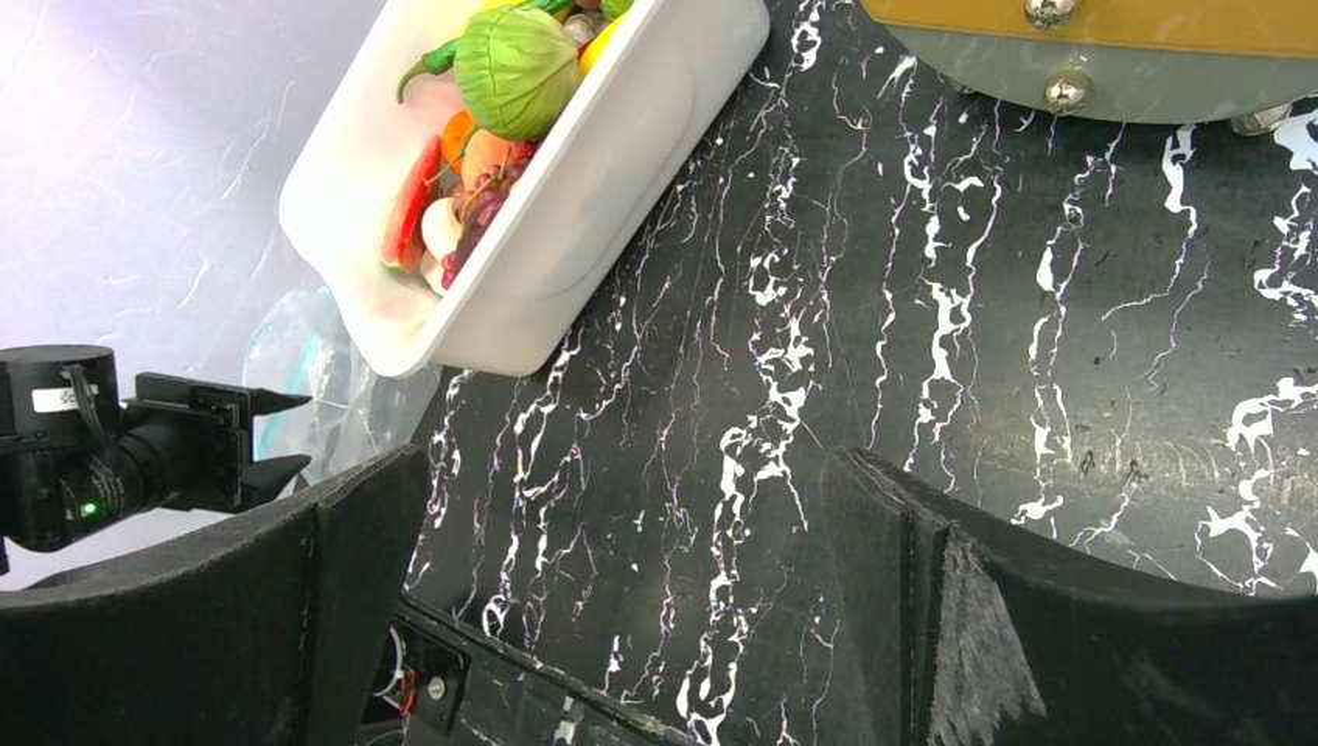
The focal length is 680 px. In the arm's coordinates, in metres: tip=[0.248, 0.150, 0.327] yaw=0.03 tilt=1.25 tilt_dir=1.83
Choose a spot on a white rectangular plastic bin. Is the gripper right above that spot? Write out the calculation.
White rectangular plastic bin: pixel (684, 47)
Where the gripper would land: (944, 534)
Error right in the picture: about -0.107 m
Error up in the picture: about 0.335 m
Picture right, in the arm's axes = (cos(yaw), sin(yaw)) = (cos(0.03), sin(0.03)) = (1.000, 0.030)
Picture up, in the arm's axes = (-sin(yaw), cos(yaw)) = (-0.030, 1.000)
Move = error right * picture right + error up * picture up = -0.107 * (1.000, 0.030) + 0.335 * (-0.030, 1.000) = (-0.117, 0.332) m
Goal = tip + move = (0.248, 0.150) + (-0.117, 0.332) = (0.131, 0.482) m
Distance to move = sqrt((-0.117)^2 + 0.332^2) = 0.352 m
Lined up (within 0.02 m)? 0.352 >= 0.02, so no
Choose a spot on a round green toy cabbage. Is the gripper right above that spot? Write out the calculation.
Round green toy cabbage: pixel (515, 58)
Where the gripper would land: (944, 534)
Error right in the picture: about -0.214 m
Error up in the picture: about 0.339 m
Picture right, in the arm's axes = (cos(yaw), sin(yaw)) = (cos(0.03), sin(0.03)) = (1.000, 0.030)
Picture up, in the arm's axes = (-sin(yaw), cos(yaw)) = (-0.030, 1.000)
Move = error right * picture right + error up * picture up = -0.214 * (1.000, 0.030) + 0.339 * (-0.030, 1.000) = (-0.224, 0.333) m
Goal = tip + move = (0.248, 0.150) + (-0.224, 0.333) = (0.024, 0.483) m
Distance to move = sqrt((-0.224)^2 + 0.333^2) = 0.401 m
Lined up (within 0.02 m)? 0.401 >= 0.02, so no
